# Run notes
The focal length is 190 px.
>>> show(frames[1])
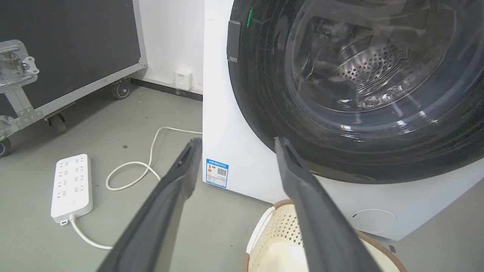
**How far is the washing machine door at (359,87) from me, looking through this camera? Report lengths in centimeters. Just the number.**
34.9

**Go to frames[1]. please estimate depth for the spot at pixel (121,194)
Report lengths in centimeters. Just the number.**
57.1

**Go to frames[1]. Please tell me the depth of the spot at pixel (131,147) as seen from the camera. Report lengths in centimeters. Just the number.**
73.9

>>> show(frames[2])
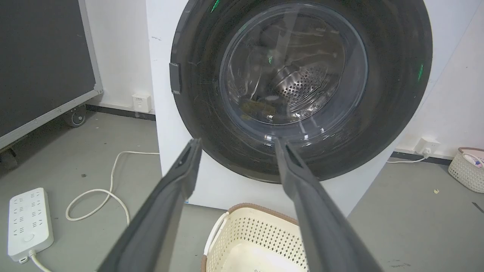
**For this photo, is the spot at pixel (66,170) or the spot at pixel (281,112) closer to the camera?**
spot at pixel (281,112)

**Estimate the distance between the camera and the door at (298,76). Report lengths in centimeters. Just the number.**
41.9

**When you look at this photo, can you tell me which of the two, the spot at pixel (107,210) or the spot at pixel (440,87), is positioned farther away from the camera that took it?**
spot at pixel (440,87)

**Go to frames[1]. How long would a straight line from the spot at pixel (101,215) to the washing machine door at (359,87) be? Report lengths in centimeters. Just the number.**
72.1

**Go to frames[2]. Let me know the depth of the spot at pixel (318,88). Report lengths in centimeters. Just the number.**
42.8

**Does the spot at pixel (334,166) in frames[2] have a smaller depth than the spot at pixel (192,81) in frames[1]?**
Yes

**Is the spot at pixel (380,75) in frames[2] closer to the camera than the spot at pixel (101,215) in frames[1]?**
Yes

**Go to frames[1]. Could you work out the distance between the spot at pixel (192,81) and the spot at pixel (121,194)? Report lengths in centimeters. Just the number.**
68.8

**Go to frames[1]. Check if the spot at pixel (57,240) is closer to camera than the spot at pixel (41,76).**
Yes

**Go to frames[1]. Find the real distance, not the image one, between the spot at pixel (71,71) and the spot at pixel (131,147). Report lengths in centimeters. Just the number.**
36.2

